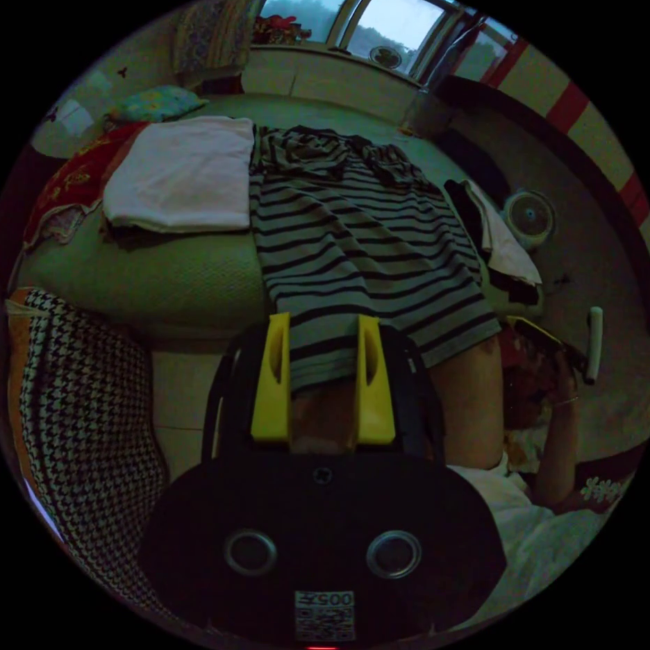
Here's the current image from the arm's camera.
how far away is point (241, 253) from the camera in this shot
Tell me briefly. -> Around 0.432 meters.
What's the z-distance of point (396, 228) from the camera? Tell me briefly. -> The camera is 0.535 meters from point (396, 228).
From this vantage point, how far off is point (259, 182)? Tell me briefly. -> 0.447 meters from the camera.
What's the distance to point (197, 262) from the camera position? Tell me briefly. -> That's 0.404 meters.
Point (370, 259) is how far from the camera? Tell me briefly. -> Approximately 0.473 meters.
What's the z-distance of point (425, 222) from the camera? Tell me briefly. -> 0.586 meters or so.
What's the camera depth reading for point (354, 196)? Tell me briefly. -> I'd estimate 0.557 meters.
